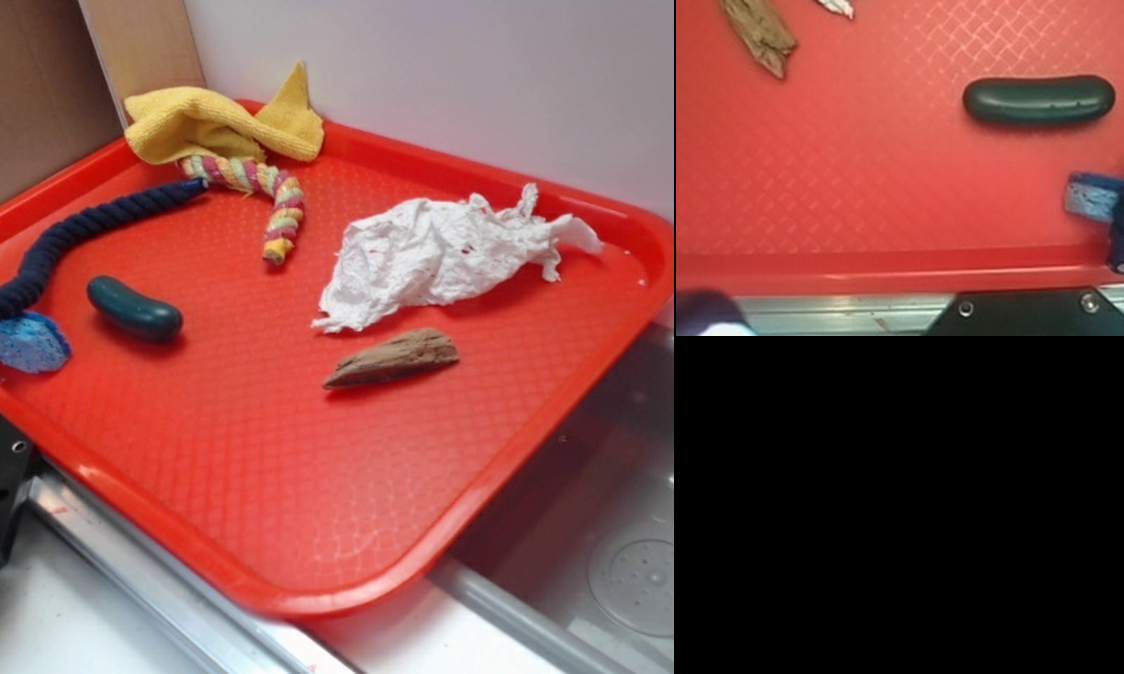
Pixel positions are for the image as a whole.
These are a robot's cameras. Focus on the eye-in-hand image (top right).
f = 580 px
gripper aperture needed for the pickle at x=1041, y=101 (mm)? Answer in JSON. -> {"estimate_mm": 23}
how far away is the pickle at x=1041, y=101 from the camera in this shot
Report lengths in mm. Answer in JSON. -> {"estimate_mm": 282}
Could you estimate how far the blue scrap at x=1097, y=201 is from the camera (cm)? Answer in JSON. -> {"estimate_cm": 27.8}
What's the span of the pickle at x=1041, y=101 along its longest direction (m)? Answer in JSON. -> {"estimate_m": 0.074}
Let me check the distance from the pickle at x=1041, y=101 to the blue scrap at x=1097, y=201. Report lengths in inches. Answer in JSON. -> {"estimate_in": 2.2}
